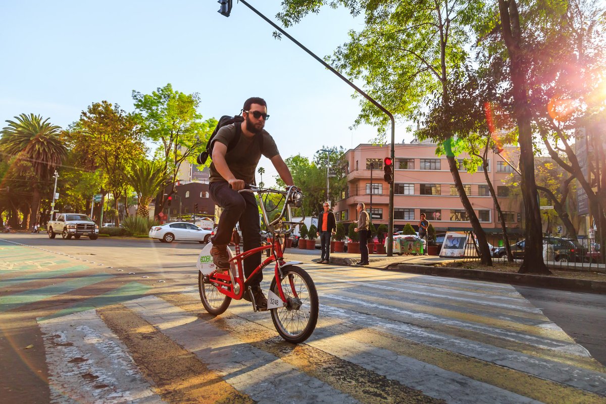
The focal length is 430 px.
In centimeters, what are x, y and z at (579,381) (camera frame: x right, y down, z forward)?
(171, 111, 266)

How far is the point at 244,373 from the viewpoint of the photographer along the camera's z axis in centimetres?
260

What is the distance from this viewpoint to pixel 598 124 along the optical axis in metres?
19.4

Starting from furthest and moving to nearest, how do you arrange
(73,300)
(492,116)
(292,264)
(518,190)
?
(518,190), (492,116), (73,300), (292,264)

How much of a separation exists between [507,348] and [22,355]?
3531 millimetres

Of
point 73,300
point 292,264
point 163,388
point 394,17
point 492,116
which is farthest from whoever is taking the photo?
point 394,17

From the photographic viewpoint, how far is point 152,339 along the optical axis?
3.37 m

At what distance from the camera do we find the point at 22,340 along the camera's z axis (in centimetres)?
329

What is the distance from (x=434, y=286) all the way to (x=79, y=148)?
33809 mm

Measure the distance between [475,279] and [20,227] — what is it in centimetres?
7306

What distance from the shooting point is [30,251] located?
48.9 feet

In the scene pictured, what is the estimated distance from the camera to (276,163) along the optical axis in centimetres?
435

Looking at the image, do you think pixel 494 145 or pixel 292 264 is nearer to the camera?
pixel 292 264

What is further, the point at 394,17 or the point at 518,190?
the point at 518,190

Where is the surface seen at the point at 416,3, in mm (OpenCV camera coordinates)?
(3918, -6867, 14906)

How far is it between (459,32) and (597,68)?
15.7 feet

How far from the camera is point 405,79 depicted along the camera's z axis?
1698cm

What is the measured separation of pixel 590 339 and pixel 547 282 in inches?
247

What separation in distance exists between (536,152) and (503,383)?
21045 mm

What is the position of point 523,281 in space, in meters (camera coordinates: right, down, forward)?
(5.11, 1.84, 10.00)

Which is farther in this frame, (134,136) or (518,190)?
(518,190)

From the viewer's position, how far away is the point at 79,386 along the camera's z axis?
2.38 m

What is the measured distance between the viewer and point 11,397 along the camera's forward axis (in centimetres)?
221
